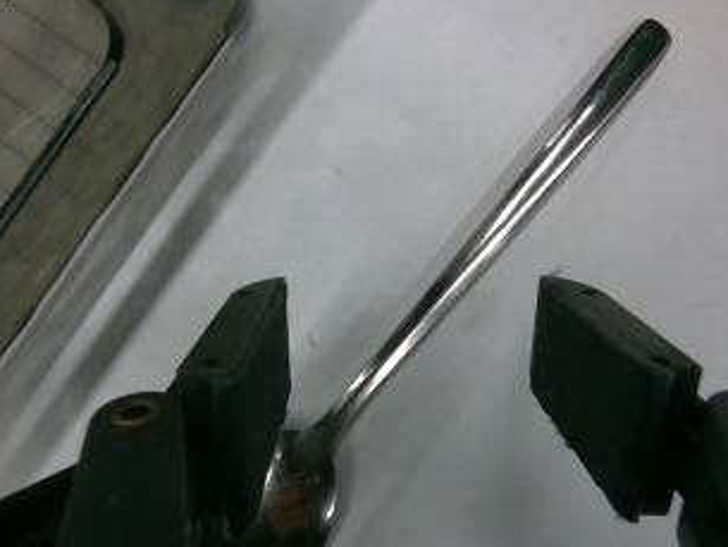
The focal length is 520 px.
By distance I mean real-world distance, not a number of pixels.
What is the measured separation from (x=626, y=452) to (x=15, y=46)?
16.7 centimetres

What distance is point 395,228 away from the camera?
0.434ft

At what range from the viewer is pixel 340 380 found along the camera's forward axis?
5.15 inches

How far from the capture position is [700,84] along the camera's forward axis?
0.430 ft

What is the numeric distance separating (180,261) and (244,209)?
21 millimetres

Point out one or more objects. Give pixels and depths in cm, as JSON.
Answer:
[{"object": "steel spoon", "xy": [509, 209], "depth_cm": 13.1}]

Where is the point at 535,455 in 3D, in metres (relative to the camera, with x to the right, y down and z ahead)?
(0.043, 0.045, 0.128)

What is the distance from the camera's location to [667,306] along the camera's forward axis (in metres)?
0.13

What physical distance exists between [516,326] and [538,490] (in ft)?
0.14

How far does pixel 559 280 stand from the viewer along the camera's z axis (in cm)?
9.6

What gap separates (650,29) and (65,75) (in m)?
0.15

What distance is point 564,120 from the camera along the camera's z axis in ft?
0.43

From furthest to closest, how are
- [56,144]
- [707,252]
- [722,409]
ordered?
[707,252]
[56,144]
[722,409]

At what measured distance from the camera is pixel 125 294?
13.4cm

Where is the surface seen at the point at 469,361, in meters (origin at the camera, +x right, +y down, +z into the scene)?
(0.026, 0.022, 0.130)

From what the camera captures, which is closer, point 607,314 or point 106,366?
point 607,314

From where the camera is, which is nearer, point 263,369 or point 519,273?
point 263,369

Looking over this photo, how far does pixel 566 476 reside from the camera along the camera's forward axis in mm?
127
